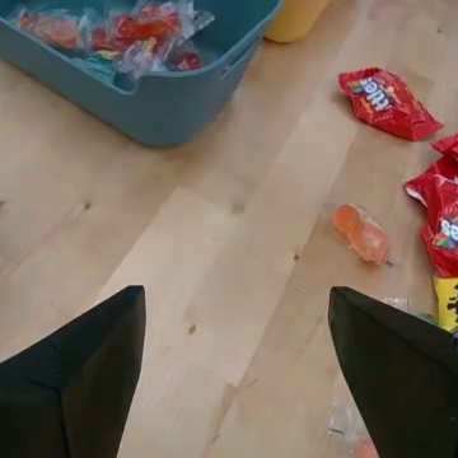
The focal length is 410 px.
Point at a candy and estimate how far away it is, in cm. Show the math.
Location: (388, 108)
Edges: (356, 71), (416, 139)
Apparent size = √((416 - 356)² + (139 - 71)²) = 91 px
Real size ≈ 7.7 cm
Distance from the camera = focal length · real size / apparent size = 410 · 7.7 / 91 = 34.7 cm
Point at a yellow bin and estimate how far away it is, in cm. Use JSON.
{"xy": [286, 20], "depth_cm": 35.3}
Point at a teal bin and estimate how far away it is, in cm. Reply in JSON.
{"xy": [162, 107], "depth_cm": 24.6}
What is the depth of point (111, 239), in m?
0.252
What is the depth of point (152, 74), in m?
0.220
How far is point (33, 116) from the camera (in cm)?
28.9
